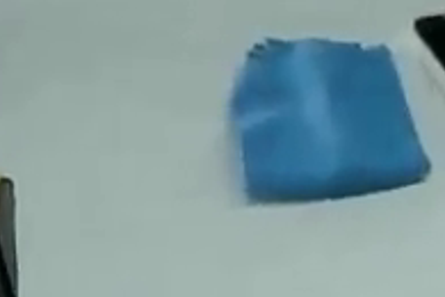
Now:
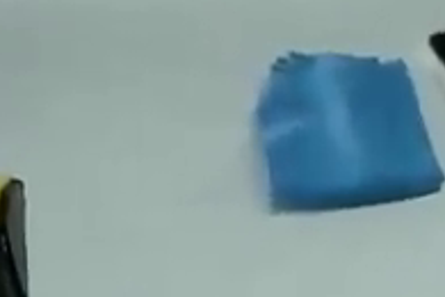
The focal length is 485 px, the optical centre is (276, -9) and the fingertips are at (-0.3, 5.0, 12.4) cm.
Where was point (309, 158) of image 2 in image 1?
[285, 147]
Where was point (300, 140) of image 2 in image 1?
[275, 129]
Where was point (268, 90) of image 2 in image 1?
[243, 77]
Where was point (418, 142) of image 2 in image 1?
[403, 131]
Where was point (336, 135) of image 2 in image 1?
[314, 123]
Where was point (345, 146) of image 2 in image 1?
[324, 134]
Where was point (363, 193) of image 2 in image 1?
[347, 183]
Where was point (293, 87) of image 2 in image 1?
[269, 75]
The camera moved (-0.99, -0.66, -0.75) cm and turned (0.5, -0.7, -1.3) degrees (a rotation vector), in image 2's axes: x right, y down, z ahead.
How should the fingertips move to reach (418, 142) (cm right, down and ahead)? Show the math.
Match in image 1: (403, 131)
Lens distortion: too large to triangulate
Depth by eye ≈ 26.5 cm
Right of the camera ≈ 8.3 cm
Down from the camera ≈ 8.8 cm
Offset = (right, down, depth) - fingertips = (8.3, 8.8, 26.5) - (-0.3, 5.0, 12.4) = (8.6, 3.8, 14.1) cm
If I closed now, would that point be between the fingertips? no
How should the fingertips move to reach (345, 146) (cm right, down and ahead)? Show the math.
Match in image 1: (324, 134)
Lens distortion: small
With the camera's turn undone = (324, 134) rotated by (-0.5, 0.7, 1.3) degrees = (327, 140)
Shift in x = 327 - 345 = -18 px
Pixels from centre = 327 - 276 = 51 px
Depth = (focal length * move right - pixels from centre * move ahead) / shift = (485 * (-0.99) - 51 * (-0.75)) / (-18) = (-480.15 - (-38.25)) / (-18) = -441.9 / (-18) = 24.5 cm
Right of the camera ≈ 3.6 cm
Down from the camera ≈ 8.2 cm
Offset = (right, down, depth) - fingertips = (3.6, 8.2, 24.5) - (-0.3, 5.0, 12.4) = (3.9, 3.2, 12.1) cm
If I closed now, would that point be between the fingertips? no
